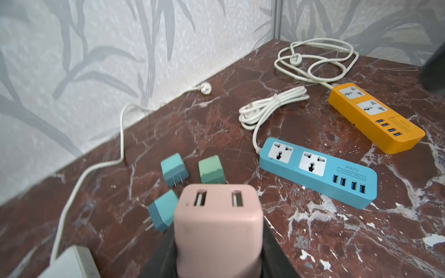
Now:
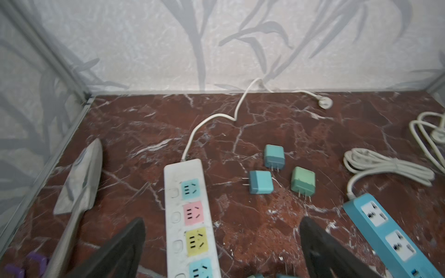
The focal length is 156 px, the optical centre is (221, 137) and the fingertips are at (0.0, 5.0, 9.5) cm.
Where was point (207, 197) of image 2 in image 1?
out of view
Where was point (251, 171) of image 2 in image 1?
[149, 206]
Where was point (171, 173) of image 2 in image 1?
out of view
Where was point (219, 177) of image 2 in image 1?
[119, 243]
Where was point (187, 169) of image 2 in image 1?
[58, 273]
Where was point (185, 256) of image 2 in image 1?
out of view
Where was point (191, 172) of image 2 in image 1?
[63, 274]
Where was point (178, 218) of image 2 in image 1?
out of view
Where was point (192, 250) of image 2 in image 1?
out of view
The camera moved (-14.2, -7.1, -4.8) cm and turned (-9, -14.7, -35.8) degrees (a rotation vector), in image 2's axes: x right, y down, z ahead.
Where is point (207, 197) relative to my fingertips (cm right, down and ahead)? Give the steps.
In image 1: out of view, so can't triangulate
Depth: about 30.2 cm
Right of the camera: about -2.8 cm
Down from the camera: about 10.9 cm
Offset = (right, down, depth) - fingertips = (-2.8, 10.9, 30.2) - (0.0, 5.0, 9.5) = (-2.8, 5.9, 20.7) cm
Between the fingers? no
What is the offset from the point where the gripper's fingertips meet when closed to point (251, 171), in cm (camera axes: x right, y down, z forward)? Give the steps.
In image 1: (149, 206)
Lens distortion: small
Without the rotation = (149, 206) rotated by (9, 14.7, 35.8) degrees = (177, 139)
Shift in x = 177 - 251 = -74 px
Pixels from centre = 177 - 221 = -44 px
Depth = (focal length * move right - pixels from centre * move ahead) / shift = (156 * (-14.2) - (-44) * (-4.8)) / (-74) = (-2215.2 - 211.2) / (-74) = -2426.4 / (-74) = 32.8 cm
Right of the camera: about 6.2 cm
Down from the camera: about 6.6 cm
Offset = (right, down, depth) - fingertips = (6.2, 6.6, 32.8) - (0.0, 5.0, 9.5) = (6.2, 1.6, 23.3) cm
Between the fingers? no
